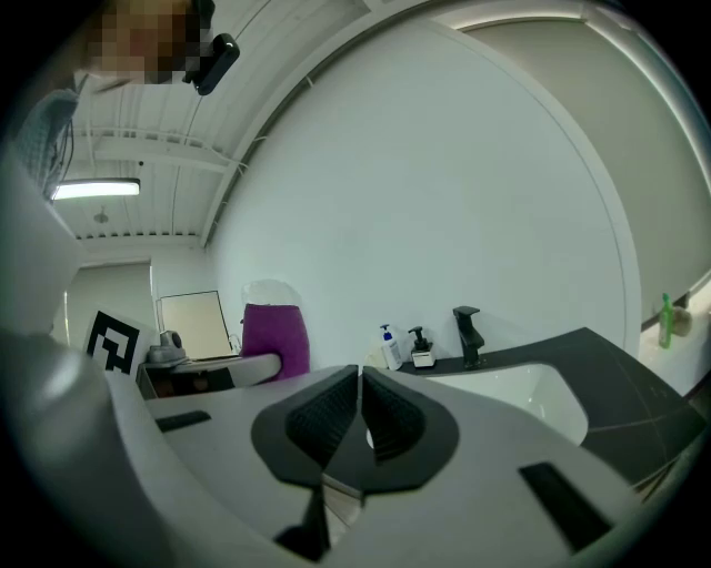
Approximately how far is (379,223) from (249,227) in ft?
4.418

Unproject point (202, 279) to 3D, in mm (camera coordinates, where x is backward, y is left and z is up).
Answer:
(-2297, 2647, 80)

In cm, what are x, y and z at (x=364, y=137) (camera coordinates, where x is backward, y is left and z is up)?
(-65.5, -4.0, 70.5)

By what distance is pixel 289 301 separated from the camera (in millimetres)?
1055

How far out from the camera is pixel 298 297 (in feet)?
3.290

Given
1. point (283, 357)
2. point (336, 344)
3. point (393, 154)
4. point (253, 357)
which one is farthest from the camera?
point (336, 344)

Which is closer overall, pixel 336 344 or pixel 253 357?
pixel 253 357

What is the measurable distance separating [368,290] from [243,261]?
143.2cm

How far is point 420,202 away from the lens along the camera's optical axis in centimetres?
56.0

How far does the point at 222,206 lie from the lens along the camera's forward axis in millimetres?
1992

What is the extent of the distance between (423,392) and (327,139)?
1.157 m

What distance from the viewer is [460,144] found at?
44.5cm

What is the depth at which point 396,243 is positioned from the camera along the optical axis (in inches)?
24.81

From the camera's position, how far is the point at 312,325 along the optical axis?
0.947 m

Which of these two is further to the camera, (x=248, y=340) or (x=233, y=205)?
(x=233, y=205)

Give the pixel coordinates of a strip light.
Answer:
(94, 190)

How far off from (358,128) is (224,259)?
2.227 metres

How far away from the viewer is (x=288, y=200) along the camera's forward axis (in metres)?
1.000
